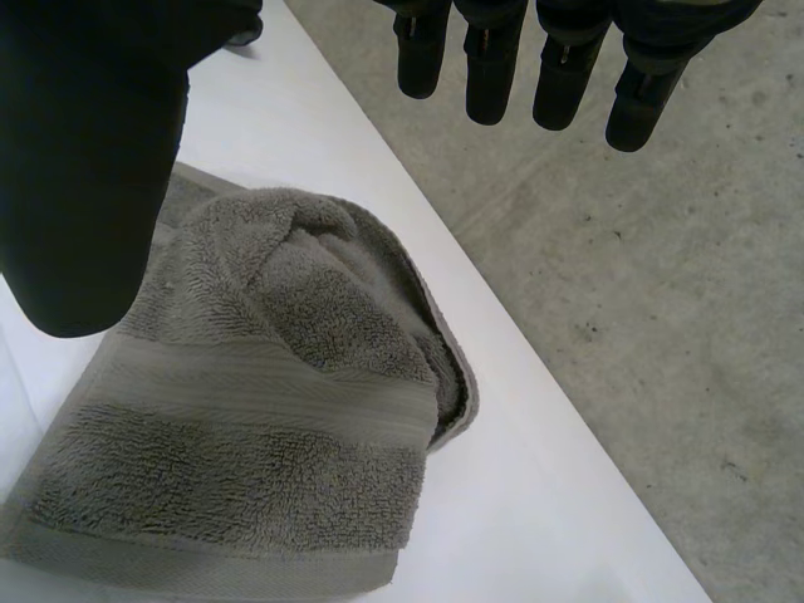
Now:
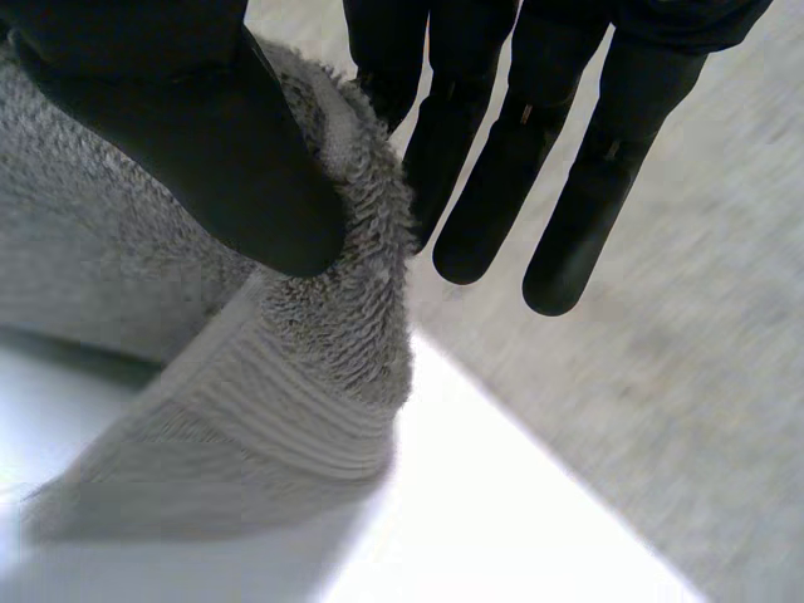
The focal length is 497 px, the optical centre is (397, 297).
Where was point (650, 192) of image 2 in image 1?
[800, 292]
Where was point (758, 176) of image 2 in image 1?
out of view
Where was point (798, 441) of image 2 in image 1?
out of view
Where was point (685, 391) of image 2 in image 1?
[789, 481]
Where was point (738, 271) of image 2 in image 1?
out of view
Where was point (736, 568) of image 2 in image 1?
out of view
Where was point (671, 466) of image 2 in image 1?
[757, 543]
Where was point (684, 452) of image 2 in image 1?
[773, 535]
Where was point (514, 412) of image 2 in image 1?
[615, 453]
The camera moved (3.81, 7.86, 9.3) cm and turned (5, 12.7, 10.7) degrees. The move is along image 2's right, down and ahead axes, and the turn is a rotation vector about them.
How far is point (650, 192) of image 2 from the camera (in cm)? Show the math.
Same point in image 1: (800, 292)
Lens distortion: small
Without the rotation = (800, 292) rotated by (-5, -12.7, -10.7) degrees = (640, 278)
Shift in y = 278 - 192 = 86 px
Pixels from centre = 278 - 297 = -19 px
Depth = (focal length * move down - pixels from centre * move ahead) / shift = (497 * 7.86 - (-19) * 9.3) / 86 = (3906.42 - (-176.7)) / 86 = 4083.12 / 86 = 47.5 cm
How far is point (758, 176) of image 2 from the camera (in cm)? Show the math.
Same point in image 1: out of view, so can't triangulate
Depth ~ 44.7 cm
